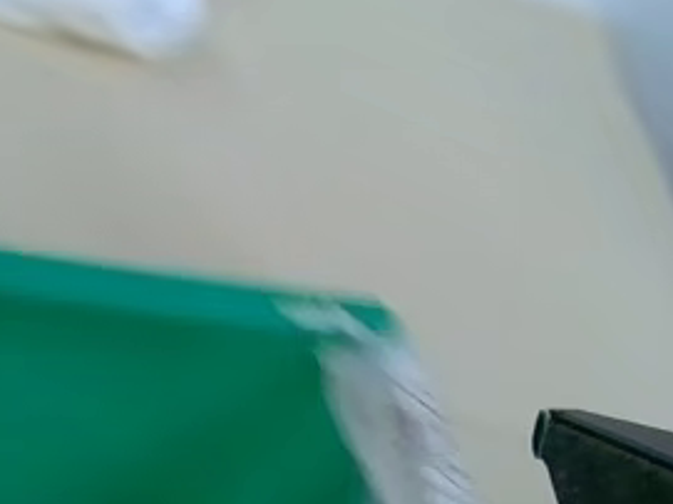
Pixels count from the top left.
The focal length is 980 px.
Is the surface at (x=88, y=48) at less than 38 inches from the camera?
Yes.

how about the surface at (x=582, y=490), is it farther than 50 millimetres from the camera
Yes.

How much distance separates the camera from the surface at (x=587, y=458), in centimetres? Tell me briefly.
The depth of the surface at (x=587, y=458) is 9.6 centimetres.

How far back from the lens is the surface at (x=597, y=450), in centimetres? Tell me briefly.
The surface at (x=597, y=450) has a depth from the camera of 9.4 centimetres.

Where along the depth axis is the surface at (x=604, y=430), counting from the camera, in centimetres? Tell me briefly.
The camera sees the surface at (x=604, y=430) at a depth of 9.4 centimetres.

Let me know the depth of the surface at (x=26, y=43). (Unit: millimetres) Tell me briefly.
The camera is separated from the surface at (x=26, y=43) by 391 millimetres.

